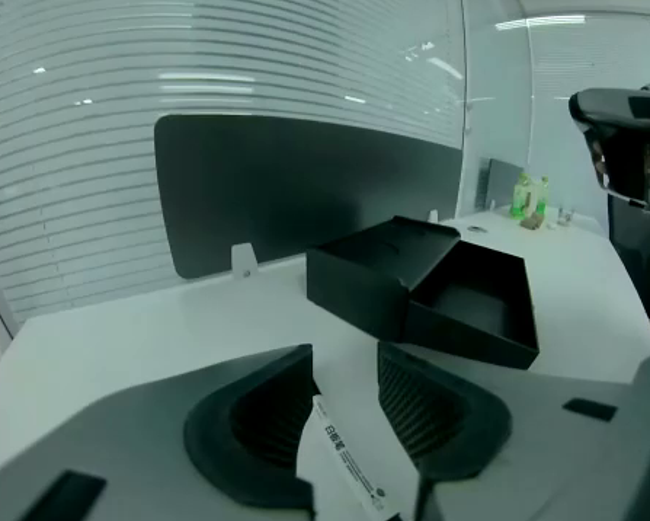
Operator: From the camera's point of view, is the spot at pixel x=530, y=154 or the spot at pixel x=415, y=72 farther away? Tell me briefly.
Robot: Farther: the spot at pixel x=530, y=154
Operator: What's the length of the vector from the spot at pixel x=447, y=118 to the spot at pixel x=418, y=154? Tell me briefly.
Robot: It's about 24.3 centimeters.
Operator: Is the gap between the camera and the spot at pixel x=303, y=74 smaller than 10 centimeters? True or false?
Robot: False
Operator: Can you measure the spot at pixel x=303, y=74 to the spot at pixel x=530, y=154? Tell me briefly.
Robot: 188.9 centimeters or so.
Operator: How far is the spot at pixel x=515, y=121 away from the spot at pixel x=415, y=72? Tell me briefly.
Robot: Around 104.5 centimeters, point to point.
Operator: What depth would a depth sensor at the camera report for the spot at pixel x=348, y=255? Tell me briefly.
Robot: 27.1 centimeters from the camera.
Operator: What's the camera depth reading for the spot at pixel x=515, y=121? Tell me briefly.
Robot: 86.5 centimeters from the camera.
